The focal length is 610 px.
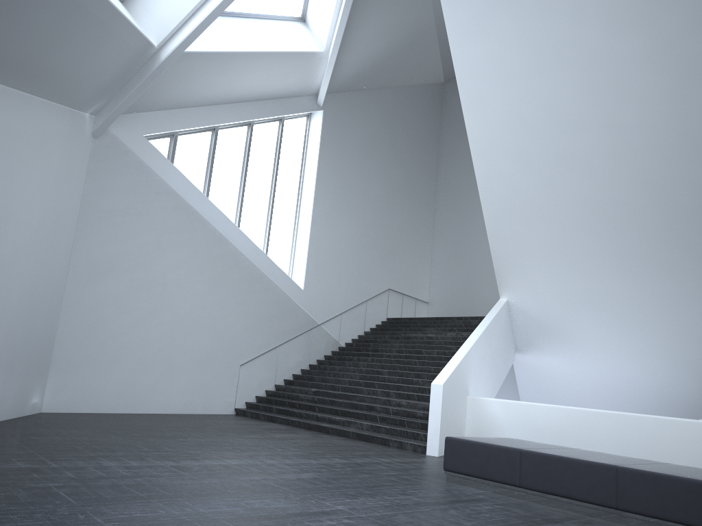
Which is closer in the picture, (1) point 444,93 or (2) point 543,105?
(2) point 543,105

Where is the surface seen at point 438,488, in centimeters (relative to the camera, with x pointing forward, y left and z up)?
(730, -105, -271)

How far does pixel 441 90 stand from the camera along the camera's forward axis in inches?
1071

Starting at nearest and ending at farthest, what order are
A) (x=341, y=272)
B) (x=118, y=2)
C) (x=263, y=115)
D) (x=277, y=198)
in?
1. (x=118, y=2)
2. (x=263, y=115)
3. (x=277, y=198)
4. (x=341, y=272)

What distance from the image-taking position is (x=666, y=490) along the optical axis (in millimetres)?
5951

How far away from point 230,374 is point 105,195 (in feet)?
18.4

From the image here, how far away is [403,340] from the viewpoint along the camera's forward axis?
1878 centimetres

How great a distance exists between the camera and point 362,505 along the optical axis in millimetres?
5899

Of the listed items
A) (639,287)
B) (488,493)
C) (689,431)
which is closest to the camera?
(488,493)

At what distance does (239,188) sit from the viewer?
670 inches

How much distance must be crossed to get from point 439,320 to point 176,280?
930 cm

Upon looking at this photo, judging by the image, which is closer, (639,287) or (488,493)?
(488,493)

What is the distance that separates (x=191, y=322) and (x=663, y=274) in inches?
411

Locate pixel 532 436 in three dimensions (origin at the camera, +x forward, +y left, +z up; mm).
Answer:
(11286, -3366, -3226)

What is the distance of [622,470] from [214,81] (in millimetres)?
11923

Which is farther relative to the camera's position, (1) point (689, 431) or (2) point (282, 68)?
(2) point (282, 68)

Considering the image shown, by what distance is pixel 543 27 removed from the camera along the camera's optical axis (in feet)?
33.7

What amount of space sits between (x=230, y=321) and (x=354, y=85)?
30.9 feet

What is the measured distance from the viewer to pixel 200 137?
52.2ft

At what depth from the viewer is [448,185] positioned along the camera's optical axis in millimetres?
26054

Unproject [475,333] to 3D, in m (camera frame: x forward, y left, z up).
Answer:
(13.76, -2.82, -1.59)

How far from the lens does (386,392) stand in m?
14.4

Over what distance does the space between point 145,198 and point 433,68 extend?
14.8 metres
